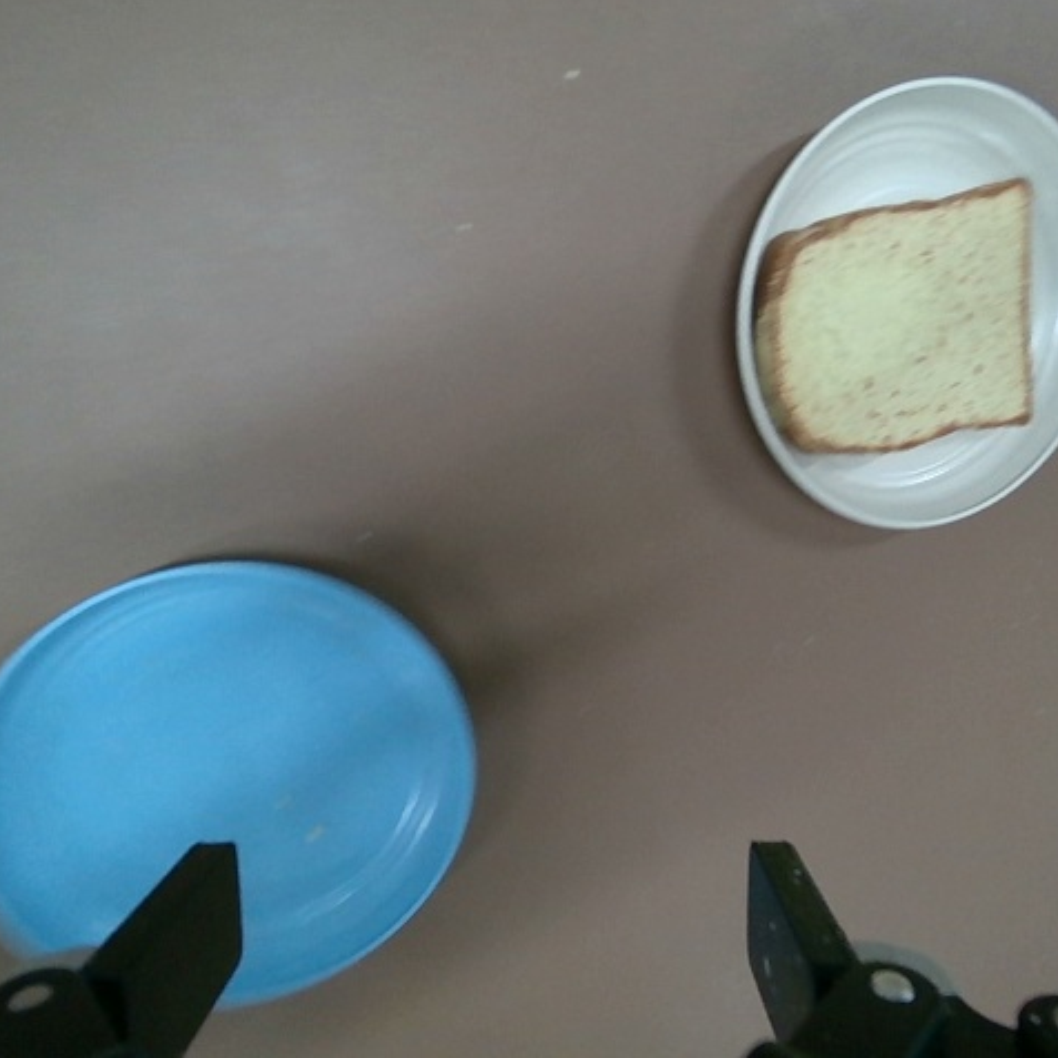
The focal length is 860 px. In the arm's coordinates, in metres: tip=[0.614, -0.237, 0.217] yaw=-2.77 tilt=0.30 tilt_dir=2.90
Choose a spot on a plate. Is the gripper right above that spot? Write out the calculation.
Plate: at (936, 136)
Spot straight below the gripper: (399, 550)
Gap right in the image ≈ 0.250 m
Gap up in the image ≈ 0.172 m
Image right, in the arm's axes = (cos(yaw), sin(yaw)) = (cos(-2.77), sin(-2.77)) = (-0.932, -0.363)
Image up, in the arm's axes = (-sin(yaw), cos(yaw)) = (0.363, -0.932)
Move = gap right × image right + gap up × image up = 0.250 × (-0.932, -0.363) + 0.172 × (0.363, -0.932) = (-0.171, -0.251) m
New position = tip + move = (0.614, -0.237) + (-0.171, -0.251) = (0.443, -0.488) m
Distance to move = √((-0.171)² + (-0.251)²) = 0.304 m
Lined up (within 0.02 m)? 0.304 ≥ 0.02, so no
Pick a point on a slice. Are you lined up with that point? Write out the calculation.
Slice: at (892, 307)
Spot straight below the gripper: (399, 550)
Gap right in the image ≈ 0.226 m
Gap up in the image ≈ 0.098 m
Image right, in the arm's axes = (cos(yaw), sin(yaw)) = (cos(-2.77), sin(-2.77)) = (-0.932, -0.363)
Image up, in the arm's axes = (-sin(yaw), cos(yaw)) = (0.363, -0.932)
Move = gap right × image right + gap up × image up = 0.226 × (-0.932, -0.363) + 0.098 × (0.363, -0.932) = (-0.175, -0.173) m
New position = tip + move = (0.614, -0.237) + (-0.175, -0.173) = (0.439, -0.410) m
Distance to move = √((-0.175)² + (-0.173)²) = 0.246 m
Lined up (within 0.02 m)? 0.246 ≥ 0.02, so no
